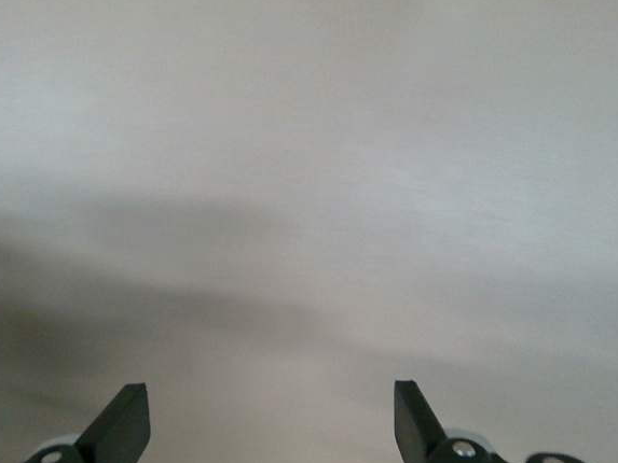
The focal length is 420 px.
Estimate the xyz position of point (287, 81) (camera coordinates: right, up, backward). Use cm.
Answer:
(-1.5, 10.2, -28.3)

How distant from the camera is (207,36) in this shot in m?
0.28

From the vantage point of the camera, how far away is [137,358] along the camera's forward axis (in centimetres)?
29.7

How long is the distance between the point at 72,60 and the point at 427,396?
0.34 metres

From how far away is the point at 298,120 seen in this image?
28.5 cm

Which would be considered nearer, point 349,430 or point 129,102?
point 129,102

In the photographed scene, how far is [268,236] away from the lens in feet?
0.96

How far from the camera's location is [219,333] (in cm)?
29.7

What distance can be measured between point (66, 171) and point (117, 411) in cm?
21.7

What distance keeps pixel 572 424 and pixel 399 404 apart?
0.25 m

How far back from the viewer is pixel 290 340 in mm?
298

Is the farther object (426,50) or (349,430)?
(349,430)

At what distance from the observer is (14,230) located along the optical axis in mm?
288

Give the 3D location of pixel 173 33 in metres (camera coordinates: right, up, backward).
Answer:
(-0.092, 0.133, -0.279)

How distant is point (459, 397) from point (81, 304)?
0.28 m

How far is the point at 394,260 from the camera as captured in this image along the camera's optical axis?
0.29 metres

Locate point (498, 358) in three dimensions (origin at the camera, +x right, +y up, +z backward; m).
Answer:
(0.137, -0.091, -0.301)

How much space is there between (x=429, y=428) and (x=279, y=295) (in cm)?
18.8

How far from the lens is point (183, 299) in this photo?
0.966ft

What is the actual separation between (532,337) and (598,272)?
0.06 meters
